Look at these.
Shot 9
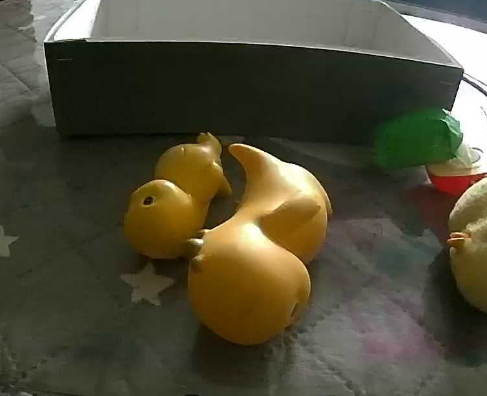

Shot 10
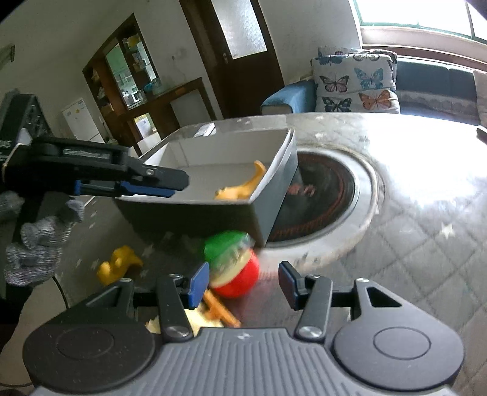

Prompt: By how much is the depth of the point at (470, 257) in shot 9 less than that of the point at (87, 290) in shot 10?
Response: 92 millimeters

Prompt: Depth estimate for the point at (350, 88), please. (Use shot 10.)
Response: about 1277 millimeters

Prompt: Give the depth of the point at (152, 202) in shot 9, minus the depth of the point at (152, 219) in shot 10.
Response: -128 millimeters

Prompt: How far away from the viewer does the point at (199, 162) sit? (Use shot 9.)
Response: about 231 millimeters

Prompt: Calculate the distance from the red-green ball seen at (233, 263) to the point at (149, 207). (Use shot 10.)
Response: about 173 millimeters

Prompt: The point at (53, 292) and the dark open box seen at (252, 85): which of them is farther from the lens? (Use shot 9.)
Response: the dark open box seen at (252, 85)

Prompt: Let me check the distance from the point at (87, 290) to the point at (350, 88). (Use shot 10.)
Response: about 1708 millimeters

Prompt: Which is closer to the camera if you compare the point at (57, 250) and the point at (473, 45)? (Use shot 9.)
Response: the point at (57, 250)

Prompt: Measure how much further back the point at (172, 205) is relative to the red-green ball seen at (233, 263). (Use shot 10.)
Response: about 67 millimeters

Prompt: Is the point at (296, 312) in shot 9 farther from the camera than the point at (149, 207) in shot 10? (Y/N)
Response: N

